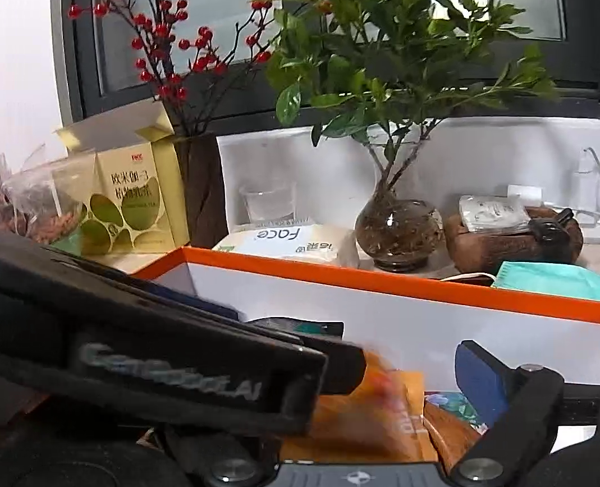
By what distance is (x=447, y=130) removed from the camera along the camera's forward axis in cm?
49.4

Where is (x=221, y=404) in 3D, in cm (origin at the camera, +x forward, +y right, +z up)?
(6.8, -1.4, -2.7)

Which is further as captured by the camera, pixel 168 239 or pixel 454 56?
pixel 168 239

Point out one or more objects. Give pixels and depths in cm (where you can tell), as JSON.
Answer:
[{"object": "tissue pack", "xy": [291, 242], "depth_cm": 40.7}, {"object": "yellow carton", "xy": [133, 197], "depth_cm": 58.5}, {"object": "glass vase", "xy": [397, 231]}, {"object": "box", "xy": [403, 287], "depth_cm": 23.7}, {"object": "green face mask", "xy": [588, 295]}, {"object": "packet", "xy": [369, 422]}]

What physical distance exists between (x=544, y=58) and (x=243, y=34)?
480mm

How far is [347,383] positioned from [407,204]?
0.335 meters

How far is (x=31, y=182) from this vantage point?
489 millimetres

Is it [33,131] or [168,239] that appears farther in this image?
[33,131]

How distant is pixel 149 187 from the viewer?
1.870 feet

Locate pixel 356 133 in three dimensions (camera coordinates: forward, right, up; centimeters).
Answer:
(36.7, 5.0, 9.9)

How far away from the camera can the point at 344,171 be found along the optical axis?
0.543 m

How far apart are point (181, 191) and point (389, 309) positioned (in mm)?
452

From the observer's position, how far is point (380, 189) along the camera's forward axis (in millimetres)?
443

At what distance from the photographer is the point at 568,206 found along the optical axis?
0.455m

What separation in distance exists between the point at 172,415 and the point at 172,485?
0.044ft

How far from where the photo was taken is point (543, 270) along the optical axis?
0.304m

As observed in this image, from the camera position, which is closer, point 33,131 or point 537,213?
point 537,213

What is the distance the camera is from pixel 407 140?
0.420m
